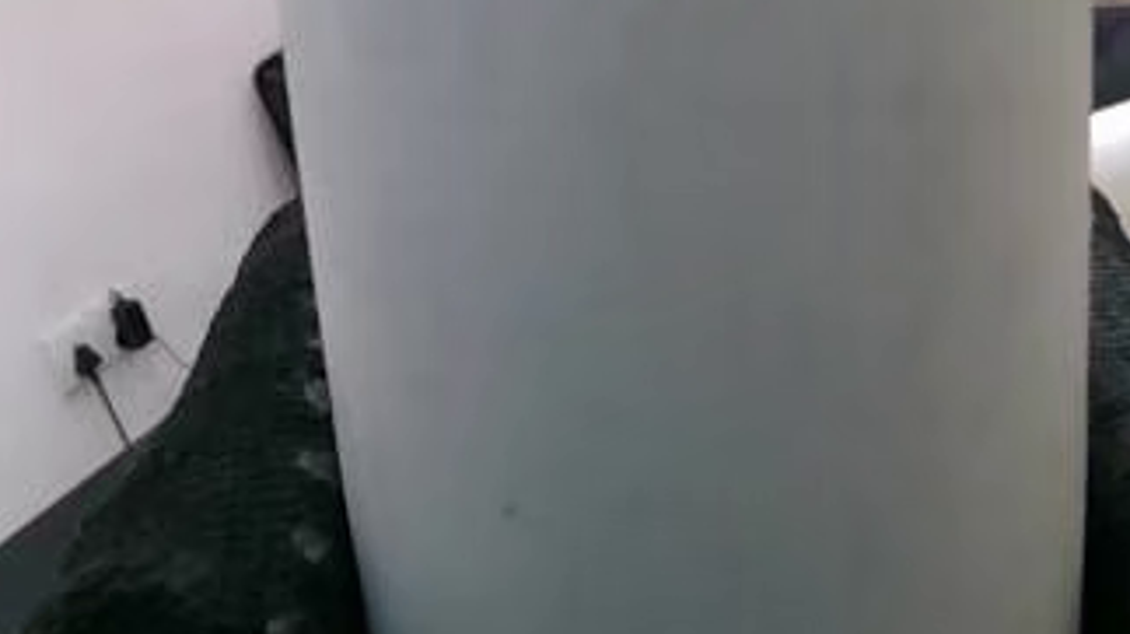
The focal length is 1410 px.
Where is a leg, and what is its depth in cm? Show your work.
Location: (666, 57)
Endpoints: (306, 148), (1086, 148)
Apparent size = 1086 − 306 = 780 px
Physical size ≈ 3.3 cm
Depth = focal length × physical size ÷ apparent size = 1410 × 3.3 ÷ 780 = 6.0 cm
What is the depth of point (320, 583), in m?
0.06
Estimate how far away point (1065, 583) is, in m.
0.06
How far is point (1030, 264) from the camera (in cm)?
5.7
